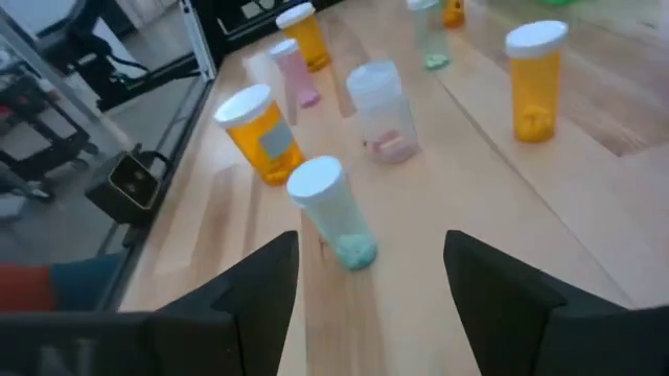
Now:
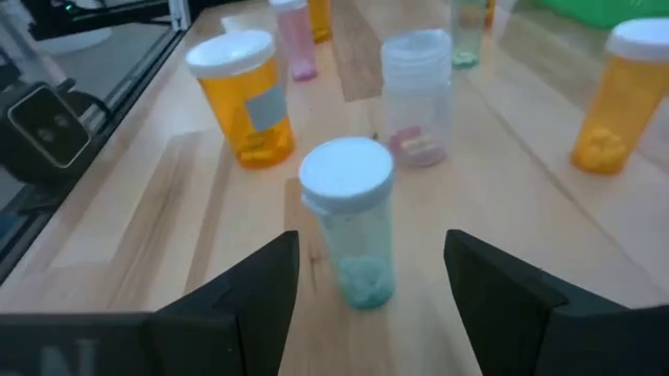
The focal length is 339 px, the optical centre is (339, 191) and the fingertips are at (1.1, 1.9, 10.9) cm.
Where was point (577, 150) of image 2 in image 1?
[516, 127]
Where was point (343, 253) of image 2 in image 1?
[335, 234]
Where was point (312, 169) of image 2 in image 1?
[293, 182]
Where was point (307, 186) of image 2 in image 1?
[291, 192]
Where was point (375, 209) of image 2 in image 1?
[336, 199]
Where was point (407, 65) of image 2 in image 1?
[366, 91]
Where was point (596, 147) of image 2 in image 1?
[529, 122]
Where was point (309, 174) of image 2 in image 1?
[295, 185]
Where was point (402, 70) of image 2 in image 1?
[364, 95]
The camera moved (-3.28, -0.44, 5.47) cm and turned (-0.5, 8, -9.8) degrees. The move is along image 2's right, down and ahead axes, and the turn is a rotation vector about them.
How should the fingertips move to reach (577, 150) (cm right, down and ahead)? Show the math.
In image 1: (516, 127)
Lens distortion: small
Corrected for the turn = (516, 127) rotated by (0.5, -8, 9.8) degrees = (468, 153)
Shift in x = 468 - 577 = -109 px
Pixels from centre = 468 - 339 = 129 px
Depth = (focal length * move right - pixels from centre * move ahead) / shift = (339 * (-3.28) - 129 * 5.47) / (-109) = (-1111.92 - 705.63) / (-109) = -1817.55 / (-109) = 16.7 cm
Right of the camera ~ 11.9 cm
Down from the camera ~ -2.0 cm
Offset = (right, down, depth) - fingertips = (11.9, -2.0, 16.7) - (1.1, 1.9, 10.9) = (10.8, -3.9, 5.8) cm
Between the fingers? no
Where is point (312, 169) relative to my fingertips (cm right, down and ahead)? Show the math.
In image 1: (293, 182)
Lens distortion: small
Corrected for the turn = (293, 182) rotated by (0.5, -8, 9.8) degrees = (246, 167)
Shift in x = 246 - 312 = -66 px
Pixels from centre = 246 - 339 = -93 px
Depth = (focal length * move right - pixels from centre * move ahead) / shift = (339 * (-3.28) - (-93) * 5.47) / (-66) = (-1111.92 - (-508.71)) / (-66) = -603.21 / (-66) = 9.1 cm
Right of the camera = (x - centre x) * depth / focal length = (312 - 339) * 9.1 / 339 = -0.7 cm
Down from the camera = (y - centre y) * depth / focal length = (169 - 191) * 9.1 / 339 = -0.6 cm
Offset = (right, down, depth) - fingertips = (-0.7, -0.6, 9.1) - (1.1, 1.9, 10.9) = (-1.8, -2.5, -1.8) cm
Between the fingers? no
